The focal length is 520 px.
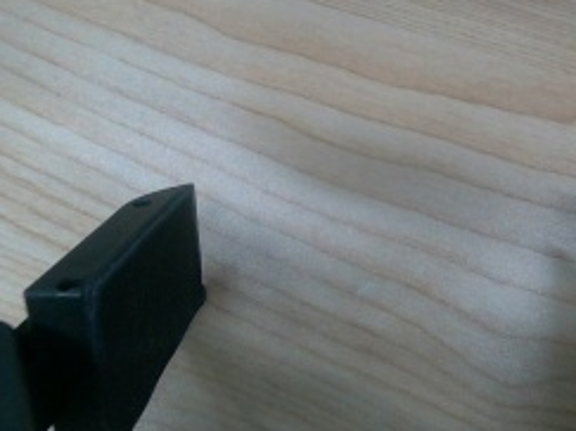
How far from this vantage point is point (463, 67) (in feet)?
0.403

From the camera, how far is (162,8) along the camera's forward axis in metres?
0.142

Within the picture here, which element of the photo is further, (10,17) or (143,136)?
(10,17)

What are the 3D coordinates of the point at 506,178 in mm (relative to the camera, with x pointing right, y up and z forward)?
(48, 8, 108)

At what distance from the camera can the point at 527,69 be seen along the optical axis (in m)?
0.120

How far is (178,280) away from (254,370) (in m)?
0.026

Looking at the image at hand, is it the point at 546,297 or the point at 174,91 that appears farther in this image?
the point at 174,91

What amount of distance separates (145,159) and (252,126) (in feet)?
0.083

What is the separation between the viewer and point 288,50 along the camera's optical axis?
0.430 feet

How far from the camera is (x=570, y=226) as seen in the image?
4.01 inches

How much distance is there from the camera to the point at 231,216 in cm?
11.2

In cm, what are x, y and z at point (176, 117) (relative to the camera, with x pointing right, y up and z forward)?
(-2.6, 2.4, 12.5)

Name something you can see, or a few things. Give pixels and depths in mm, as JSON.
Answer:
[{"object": "pale wooden table", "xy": [344, 62], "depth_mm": 127}]

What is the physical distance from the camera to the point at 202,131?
123 mm

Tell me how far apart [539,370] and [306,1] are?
0.107 m

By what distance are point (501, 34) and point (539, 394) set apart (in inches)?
3.47

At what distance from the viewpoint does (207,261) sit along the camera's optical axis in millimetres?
108
